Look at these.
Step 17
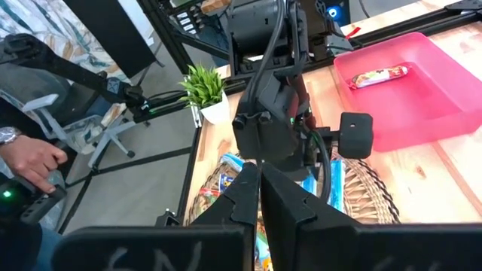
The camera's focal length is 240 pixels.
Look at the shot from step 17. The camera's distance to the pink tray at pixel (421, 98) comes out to 1.6 ft.
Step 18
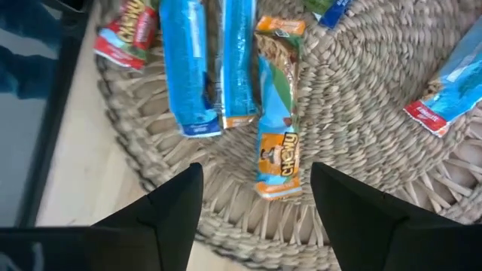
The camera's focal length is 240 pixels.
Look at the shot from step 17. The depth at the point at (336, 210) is 0.2 ft.
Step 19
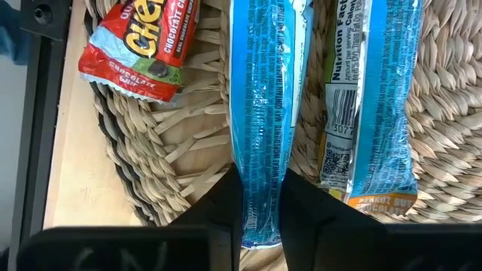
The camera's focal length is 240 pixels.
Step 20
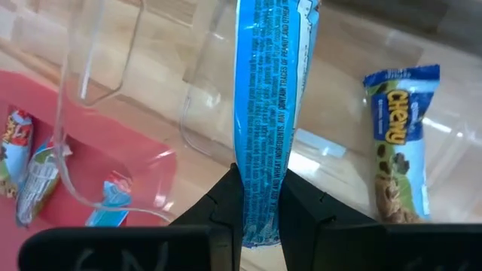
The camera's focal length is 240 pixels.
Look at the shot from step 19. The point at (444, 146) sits 0.3 ft from the camera.
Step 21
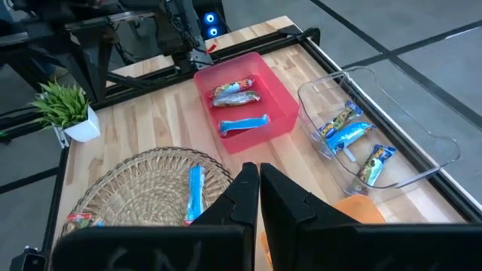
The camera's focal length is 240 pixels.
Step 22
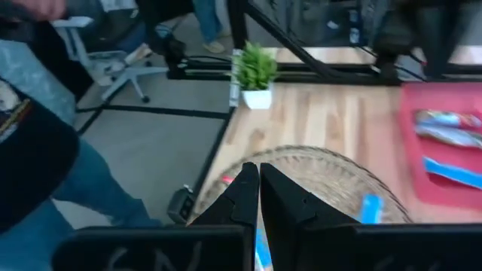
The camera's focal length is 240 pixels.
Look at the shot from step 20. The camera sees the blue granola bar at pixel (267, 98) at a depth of 0.3 ft.
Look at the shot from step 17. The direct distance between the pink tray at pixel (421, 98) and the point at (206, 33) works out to 5.0 ft.
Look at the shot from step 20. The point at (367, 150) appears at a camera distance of 0.6 ft.
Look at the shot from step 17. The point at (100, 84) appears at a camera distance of 2.3 ft.
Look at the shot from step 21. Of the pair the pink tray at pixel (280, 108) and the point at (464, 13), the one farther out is the point at (464, 13).
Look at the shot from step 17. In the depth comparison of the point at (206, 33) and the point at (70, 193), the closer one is the point at (206, 33).
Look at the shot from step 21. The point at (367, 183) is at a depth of 1.5 ft.
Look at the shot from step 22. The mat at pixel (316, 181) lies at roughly 1.6 ft from the camera.
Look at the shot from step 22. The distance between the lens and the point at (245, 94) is 2.0 ft.
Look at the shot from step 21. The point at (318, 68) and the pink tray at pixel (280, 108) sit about 0.6 ft from each other.
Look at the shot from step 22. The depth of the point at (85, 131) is 6.6 ft.
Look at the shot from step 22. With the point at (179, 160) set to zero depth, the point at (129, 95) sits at 2.1 ft.
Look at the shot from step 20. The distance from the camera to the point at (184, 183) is 0.8 ft.
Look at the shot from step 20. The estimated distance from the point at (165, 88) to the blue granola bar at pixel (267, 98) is 0.5 ft.
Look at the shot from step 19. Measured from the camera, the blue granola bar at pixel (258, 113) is 0.3 ft away.
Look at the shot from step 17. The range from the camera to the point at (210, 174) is 1.8 ft.
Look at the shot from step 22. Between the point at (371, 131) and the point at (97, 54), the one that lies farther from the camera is the point at (97, 54).
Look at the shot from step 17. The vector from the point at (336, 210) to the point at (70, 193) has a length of 8.4 ft.
